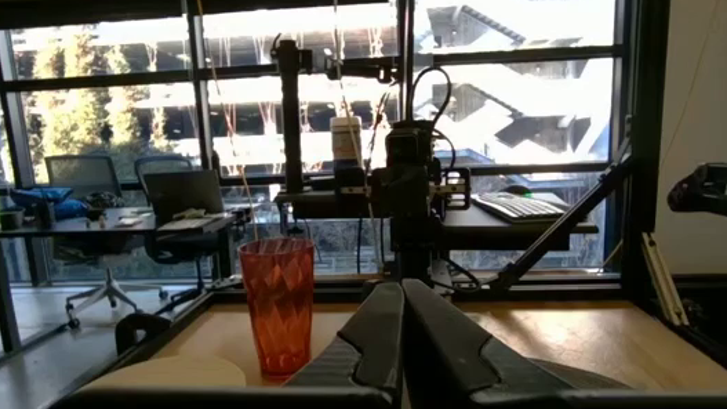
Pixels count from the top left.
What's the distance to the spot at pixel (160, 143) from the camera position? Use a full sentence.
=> Looking through the camera, the spot at pixel (160, 143) is about 3.37 metres away.
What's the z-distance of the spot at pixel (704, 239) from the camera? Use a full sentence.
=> The distance from the camera to the spot at pixel (704, 239) is 0.84 metres.
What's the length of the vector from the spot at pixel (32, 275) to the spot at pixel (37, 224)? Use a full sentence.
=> The spot at pixel (32, 275) and the spot at pixel (37, 224) sit about 1.64 metres from each other.
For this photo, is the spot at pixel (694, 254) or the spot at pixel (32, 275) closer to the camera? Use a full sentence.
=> Measured from the camera, the closer of the spot at pixel (694, 254) and the spot at pixel (32, 275) is the spot at pixel (694, 254).
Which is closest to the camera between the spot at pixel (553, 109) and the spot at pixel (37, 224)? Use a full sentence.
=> In this photo, of the spot at pixel (553, 109) and the spot at pixel (37, 224), the one closer to the camera is the spot at pixel (37, 224).
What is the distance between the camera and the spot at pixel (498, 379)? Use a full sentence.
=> The spot at pixel (498, 379) appears at a camera distance of 0.06 metres.
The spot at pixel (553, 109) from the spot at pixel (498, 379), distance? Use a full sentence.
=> The distance separating the spot at pixel (553, 109) and the spot at pixel (498, 379) is roughly 3.36 metres.
